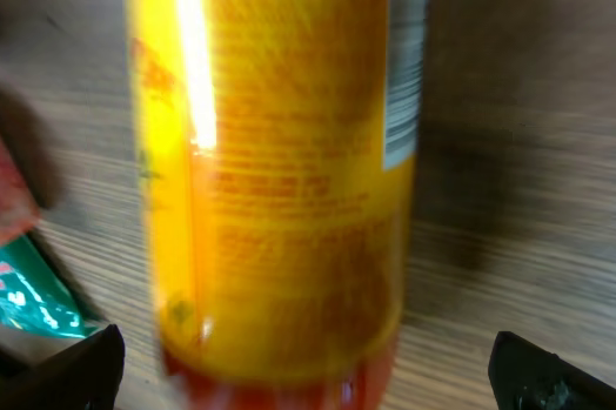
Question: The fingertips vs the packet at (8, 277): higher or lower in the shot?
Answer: Lower.

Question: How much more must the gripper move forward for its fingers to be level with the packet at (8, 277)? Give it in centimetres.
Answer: 11.3 centimetres.

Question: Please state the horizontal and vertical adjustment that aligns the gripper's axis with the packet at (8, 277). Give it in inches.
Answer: Left by 7.0 inches, then down by 2.3 inches.

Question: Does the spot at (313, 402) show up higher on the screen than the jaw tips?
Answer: No.

